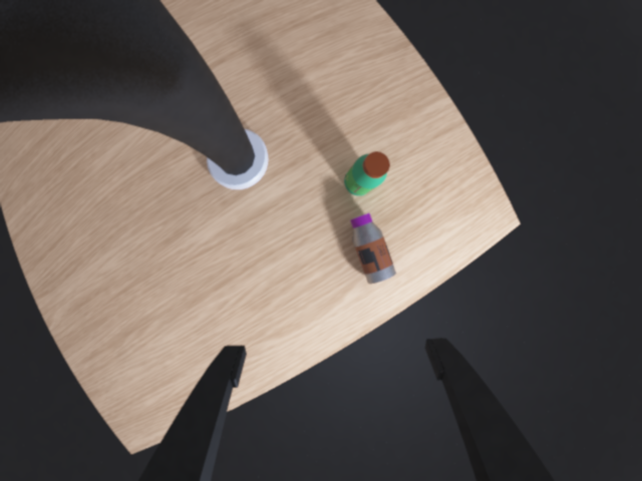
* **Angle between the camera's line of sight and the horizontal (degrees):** 85
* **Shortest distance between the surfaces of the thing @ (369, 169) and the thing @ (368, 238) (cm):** 2.8
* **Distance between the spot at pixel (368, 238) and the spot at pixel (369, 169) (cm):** 10.8
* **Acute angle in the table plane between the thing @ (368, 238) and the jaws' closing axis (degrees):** 71
